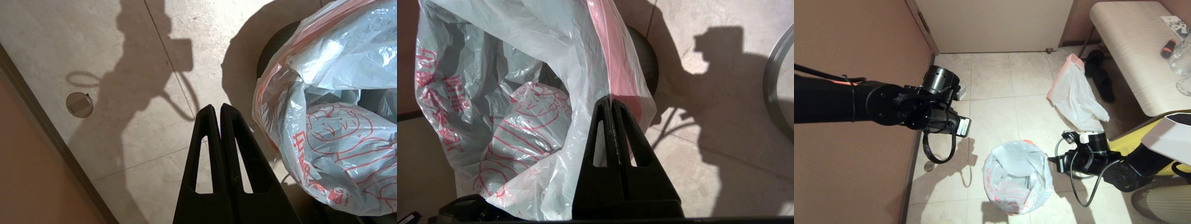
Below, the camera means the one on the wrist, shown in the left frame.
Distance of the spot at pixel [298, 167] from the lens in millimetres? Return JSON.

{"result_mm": 293}

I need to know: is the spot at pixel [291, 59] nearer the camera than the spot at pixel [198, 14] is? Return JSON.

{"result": true}

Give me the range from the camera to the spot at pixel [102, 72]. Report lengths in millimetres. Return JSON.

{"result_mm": 560}

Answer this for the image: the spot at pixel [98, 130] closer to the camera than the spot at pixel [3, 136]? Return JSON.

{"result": false}

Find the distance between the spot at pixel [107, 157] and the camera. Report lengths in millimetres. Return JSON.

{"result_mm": 627}

